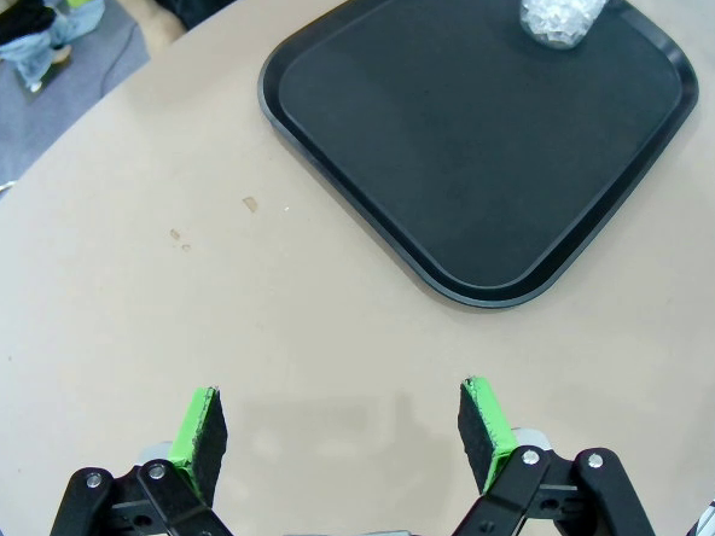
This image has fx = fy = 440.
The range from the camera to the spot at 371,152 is 287 mm.
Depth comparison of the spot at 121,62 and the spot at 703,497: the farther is the spot at 121,62.
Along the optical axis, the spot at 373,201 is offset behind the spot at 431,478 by 41 mm.
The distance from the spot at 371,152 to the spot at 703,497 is 354 mm.
